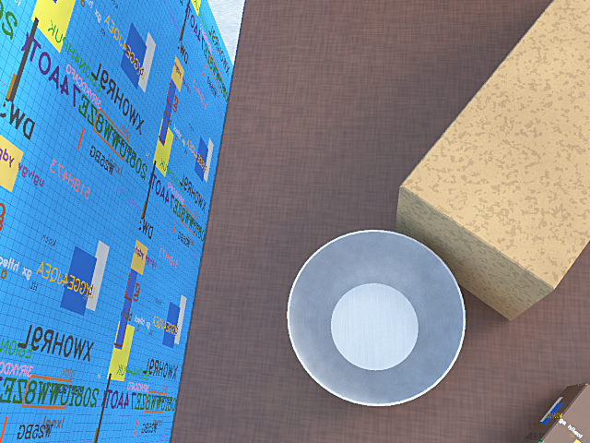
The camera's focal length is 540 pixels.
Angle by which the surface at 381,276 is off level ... 46°
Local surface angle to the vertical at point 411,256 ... 20°
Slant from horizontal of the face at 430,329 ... 50°
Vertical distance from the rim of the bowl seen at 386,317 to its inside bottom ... 1.6 in
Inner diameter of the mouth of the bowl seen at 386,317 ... 3.6 in
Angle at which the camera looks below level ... 69°
